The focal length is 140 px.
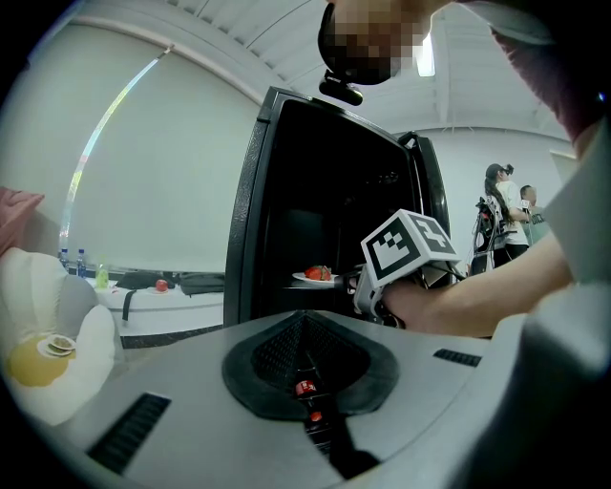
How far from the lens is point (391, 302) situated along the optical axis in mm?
135

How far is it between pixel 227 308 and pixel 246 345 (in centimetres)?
11.2

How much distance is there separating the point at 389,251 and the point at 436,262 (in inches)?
1.85

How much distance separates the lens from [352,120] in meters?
0.231

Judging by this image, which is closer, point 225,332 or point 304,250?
point 225,332

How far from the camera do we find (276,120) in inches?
7.27

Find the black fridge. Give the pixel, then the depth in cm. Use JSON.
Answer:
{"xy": [285, 210], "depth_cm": 49.7}

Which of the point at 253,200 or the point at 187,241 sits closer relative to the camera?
the point at 253,200

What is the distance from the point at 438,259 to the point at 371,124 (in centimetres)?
31.8

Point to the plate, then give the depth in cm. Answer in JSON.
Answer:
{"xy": [310, 281], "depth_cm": 30.7}

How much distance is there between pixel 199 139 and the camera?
3.024 feet

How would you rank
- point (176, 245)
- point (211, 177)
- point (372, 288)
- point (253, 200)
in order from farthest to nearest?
point (211, 177) → point (176, 245) → point (253, 200) → point (372, 288)

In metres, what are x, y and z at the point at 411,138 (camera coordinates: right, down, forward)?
(0.270, -0.265, 0.265)

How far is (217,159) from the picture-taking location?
108.5 centimetres

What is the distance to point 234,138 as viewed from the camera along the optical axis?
119.5 centimetres

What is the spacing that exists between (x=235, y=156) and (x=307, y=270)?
146.8cm

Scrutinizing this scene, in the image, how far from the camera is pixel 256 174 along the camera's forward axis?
0.172 metres

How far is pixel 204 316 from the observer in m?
0.847

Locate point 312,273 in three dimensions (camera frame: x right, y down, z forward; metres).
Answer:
(0.017, 0.071, 0.331)
